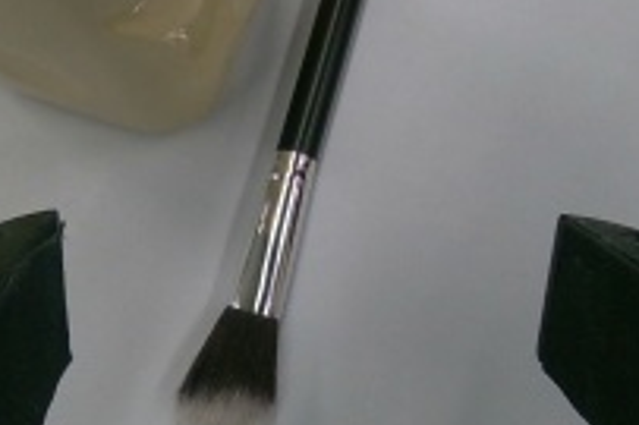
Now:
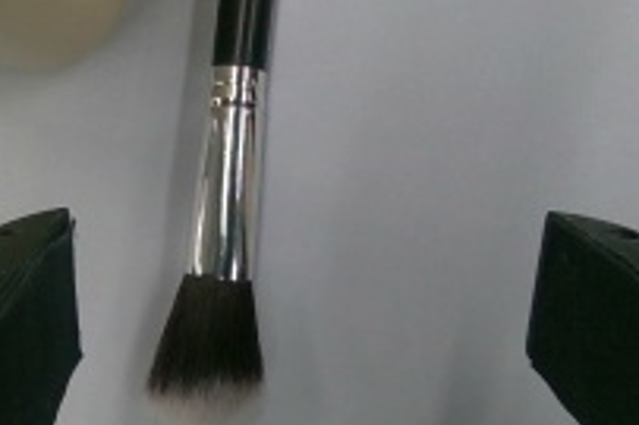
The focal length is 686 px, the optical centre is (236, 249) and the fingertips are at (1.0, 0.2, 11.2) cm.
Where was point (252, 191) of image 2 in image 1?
[292, 243]
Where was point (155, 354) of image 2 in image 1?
[188, 369]
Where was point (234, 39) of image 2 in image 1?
[296, 133]
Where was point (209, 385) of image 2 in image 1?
[229, 396]
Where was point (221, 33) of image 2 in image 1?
[287, 129]
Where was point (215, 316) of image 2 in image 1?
[243, 342]
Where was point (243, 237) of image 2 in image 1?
[279, 281]
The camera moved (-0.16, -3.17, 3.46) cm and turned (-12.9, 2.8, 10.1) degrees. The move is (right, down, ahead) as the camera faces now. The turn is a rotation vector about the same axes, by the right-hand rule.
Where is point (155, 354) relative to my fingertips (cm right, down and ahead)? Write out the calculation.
Same point in image 1: (188, 369)
Lens distortion: small
Corrected for the turn = (188, 369) rotated by (12.9, -2.8, -10.1) degrees = (163, 224)
Shift in y = 224 − 354 = -130 px
Pixels from centre = 224 − 249 = -25 px
Depth = (focal length × move down − pixels from centre × move ahead) / shift = (686 × (-3.17) − (-25) × 3.46) / (-130) = (-2174.62 − (-86.5)) / (-130) = -2088.12 / (-130) = 16.1 cm
Right of the camera = (x − centre x) × depth / focal length = (155 − 236) × 16.1 / 686 = -1.9 cm
Down from the camera = (y − centre y) × depth / focal length = (354 − 249) × 16.1 / 686 = 2.5 cm
Offset = (right, down, depth) − fingertips = (-1.9, 2.5, 16.1) − (1.0, 0.2, 11.2) = (-2.9, 2.3, 4.9) cm
Between the fingers? no
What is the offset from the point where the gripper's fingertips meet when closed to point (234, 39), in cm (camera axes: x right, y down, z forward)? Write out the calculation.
Same point in image 1: (296, 133)
Lens distortion: small
Corrected for the turn = (296, 133) rotated by (12.9, -2.8, -10.1) degrees = (228, -40)
Shift in y = -40 − 39 = -79 px
Pixels from centre = -40 − 249 = -289 px
Depth = (focal length × move down − pixels from centre × move ahead) / shift = (686 × (-3.17) − (-289) × 3.46) / (-79) = (-2174.62 − (-999.94)) / (-79) = -1174.68 / (-79) = 14.9 cm
Right of the camera = (x − centre x) × depth / focal length = (234 − 236) × 14.9 / 686 = 0.0 cm
Down from the camera = (y − centre y) × depth / focal length = (39 − 249) × 14.9 / 686 = -4.6 cm
Offset = (right, down, depth) − fingertips = (0.0, -4.6, 14.9) − (1.0, 0.2, 11.2) = (-1.0, -4.8, 3.7) cm
Between the fingers? no
